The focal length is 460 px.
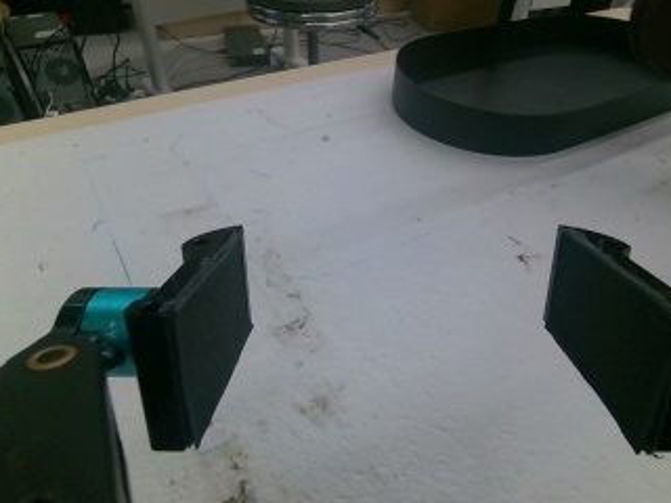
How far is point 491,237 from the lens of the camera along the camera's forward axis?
0.780ft

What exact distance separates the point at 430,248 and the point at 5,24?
5.324ft

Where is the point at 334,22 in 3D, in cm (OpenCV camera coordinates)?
(-0.1, -51.7, 102.3)

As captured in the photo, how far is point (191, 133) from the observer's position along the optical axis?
0.32 metres

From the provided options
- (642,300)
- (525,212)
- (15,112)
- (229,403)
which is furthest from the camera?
(15,112)

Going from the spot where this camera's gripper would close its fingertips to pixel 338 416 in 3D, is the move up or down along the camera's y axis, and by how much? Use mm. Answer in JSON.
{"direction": "down", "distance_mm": 52}

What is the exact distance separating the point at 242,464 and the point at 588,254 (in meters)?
0.12

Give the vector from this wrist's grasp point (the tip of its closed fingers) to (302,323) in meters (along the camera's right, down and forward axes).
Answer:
(-0.029, 0.023, 0.083)

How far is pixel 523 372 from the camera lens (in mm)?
178

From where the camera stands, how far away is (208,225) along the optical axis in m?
0.24

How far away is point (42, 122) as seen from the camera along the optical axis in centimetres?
32.8

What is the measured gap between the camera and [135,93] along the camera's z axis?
171.3 cm

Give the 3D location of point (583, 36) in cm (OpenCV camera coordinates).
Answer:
(25.5, -22.1, 45.2)

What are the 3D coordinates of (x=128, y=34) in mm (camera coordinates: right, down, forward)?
(-987, -1041, 2221)

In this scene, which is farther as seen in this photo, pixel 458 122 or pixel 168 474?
pixel 458 122

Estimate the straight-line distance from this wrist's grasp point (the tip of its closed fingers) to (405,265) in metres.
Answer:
0.11

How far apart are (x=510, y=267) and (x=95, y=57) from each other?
220.0 cm

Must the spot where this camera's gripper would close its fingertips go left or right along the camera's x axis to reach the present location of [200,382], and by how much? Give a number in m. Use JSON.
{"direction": "left", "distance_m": 0.039}

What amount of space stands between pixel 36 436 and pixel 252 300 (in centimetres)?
15.3

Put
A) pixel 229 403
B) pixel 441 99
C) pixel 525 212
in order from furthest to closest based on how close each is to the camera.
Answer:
pixel 441 99 → pixel 525 212 → pixel 229 403

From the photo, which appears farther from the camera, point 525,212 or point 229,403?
point 525,212

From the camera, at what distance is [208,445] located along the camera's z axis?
0.16m

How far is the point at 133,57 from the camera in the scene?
1.94 meters

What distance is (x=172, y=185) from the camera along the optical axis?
27.0cm

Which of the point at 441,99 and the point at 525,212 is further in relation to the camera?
the point at 441,99

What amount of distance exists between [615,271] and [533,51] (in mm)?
440
